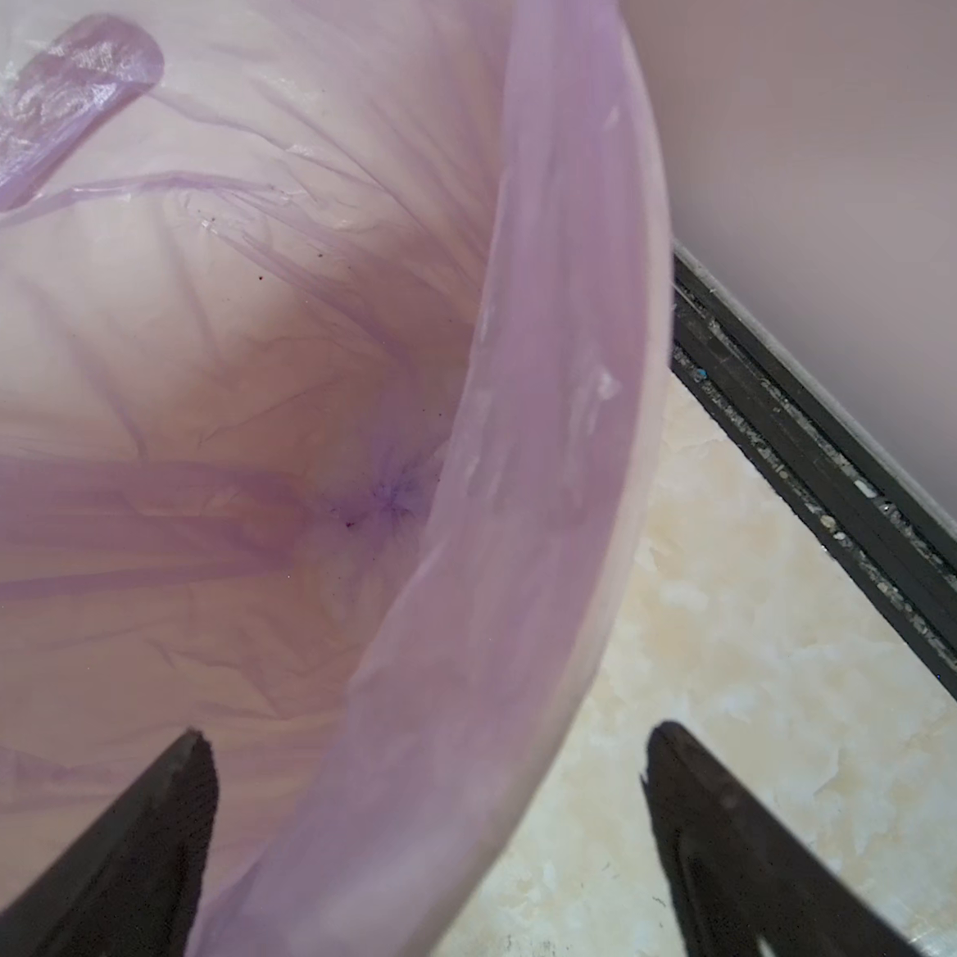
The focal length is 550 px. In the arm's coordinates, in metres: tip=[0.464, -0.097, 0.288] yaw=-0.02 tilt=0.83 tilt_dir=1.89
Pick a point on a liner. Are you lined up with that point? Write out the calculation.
Liner: pixel (90, 399)
Going straight down, the gripper lands at: (573, 660)
Gap right in the image ≈ -0.166 m
Gap up in the image ≈ 0.105 m
Image right, in the arm's axes = (cos(yaw), sin(yaw)) = (cos(-0.02), sin(-0.02)) = (1.000, -0.020)
Image up, in the arm's axes = (-sin(yaw), cos(yaw)) = (0.020, 1.000)
Move = gap right * image right + gap up * image up = -0.166 * (1.000, -0.020) + 0.105 * (0.020, 1.000) = (-0.164, 0.108) m
Goal = tip + move = (0.464, -0.097) + (-0.164, 0.108) = (0.300, 0.011) m
Length of the move = sqrt((-0.164)^2 + 0.108^2) = 0.196 m
Lined up (within 0.02 m)? 0.196 >= 0.02, so no
